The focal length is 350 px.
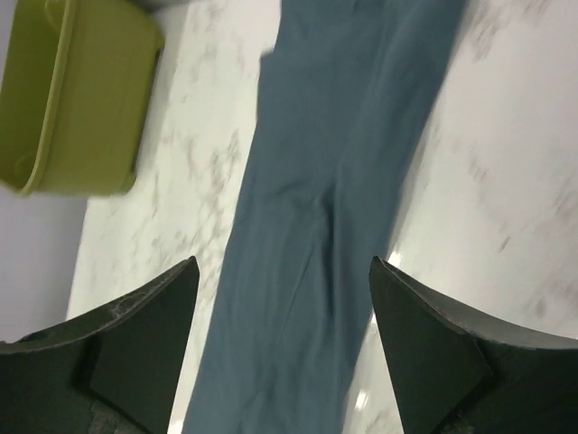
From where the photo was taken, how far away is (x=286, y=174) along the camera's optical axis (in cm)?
44.2

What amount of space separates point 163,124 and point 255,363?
43.4 centimetres

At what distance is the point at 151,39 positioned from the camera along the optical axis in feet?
2.02

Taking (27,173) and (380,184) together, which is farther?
(27,173)

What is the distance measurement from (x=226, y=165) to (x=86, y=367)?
461mm

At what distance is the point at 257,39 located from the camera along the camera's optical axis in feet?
1.62

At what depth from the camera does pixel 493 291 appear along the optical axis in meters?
0.29

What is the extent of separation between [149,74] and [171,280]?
621mm

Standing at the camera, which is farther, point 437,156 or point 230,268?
point 230,268

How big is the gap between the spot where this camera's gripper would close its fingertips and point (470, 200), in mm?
234

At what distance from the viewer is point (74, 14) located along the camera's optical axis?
1.654 feet

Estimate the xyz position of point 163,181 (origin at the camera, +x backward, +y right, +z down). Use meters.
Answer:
(-0.610, -0.215, -0.063)

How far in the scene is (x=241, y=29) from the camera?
1.694ft

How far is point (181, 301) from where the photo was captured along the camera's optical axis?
0.413 ft

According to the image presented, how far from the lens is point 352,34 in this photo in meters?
0.40

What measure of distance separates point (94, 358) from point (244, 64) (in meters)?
0.50

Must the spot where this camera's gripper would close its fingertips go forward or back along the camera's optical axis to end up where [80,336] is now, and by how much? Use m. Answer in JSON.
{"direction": "back", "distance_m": 0.077}

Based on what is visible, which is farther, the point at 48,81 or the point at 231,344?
the point at 48,81

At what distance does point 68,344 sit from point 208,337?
0.47m

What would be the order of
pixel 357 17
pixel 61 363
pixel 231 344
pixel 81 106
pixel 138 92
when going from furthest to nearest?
pixel 138 92, pixel 81 106, pixel 231 344, pixel 357 17, pixel 61 363

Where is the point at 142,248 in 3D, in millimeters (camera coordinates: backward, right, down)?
(-633, -261, 54)

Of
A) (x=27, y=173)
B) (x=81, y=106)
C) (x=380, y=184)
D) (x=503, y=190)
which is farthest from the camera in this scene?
(x=27, y=173)

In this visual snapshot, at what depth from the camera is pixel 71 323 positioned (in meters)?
0.08

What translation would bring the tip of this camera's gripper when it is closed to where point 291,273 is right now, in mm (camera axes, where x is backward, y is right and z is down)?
(-277, 7, 46)

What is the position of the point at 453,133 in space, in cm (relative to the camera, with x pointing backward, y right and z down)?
(-32.5, 15.4, -7.8)

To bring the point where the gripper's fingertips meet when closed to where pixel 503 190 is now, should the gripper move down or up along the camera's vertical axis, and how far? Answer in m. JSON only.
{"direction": "up", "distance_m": 0.044}

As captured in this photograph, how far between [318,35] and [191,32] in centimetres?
27.9
